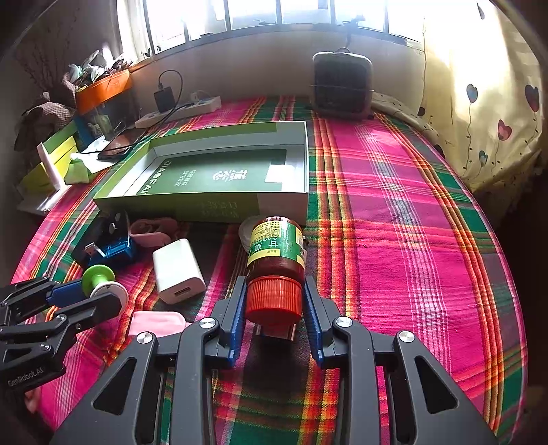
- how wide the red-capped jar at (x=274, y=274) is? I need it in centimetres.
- I'd estimate 3.0 centimetres.
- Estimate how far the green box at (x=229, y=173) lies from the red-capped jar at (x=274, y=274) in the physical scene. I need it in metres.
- 0.168 metres or so.
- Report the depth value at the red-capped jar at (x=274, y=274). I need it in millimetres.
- The red-capped jar at (x=274, y=274) sits about 101 millimetres away.
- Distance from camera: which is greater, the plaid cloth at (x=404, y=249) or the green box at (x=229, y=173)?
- I'd go with the green box.
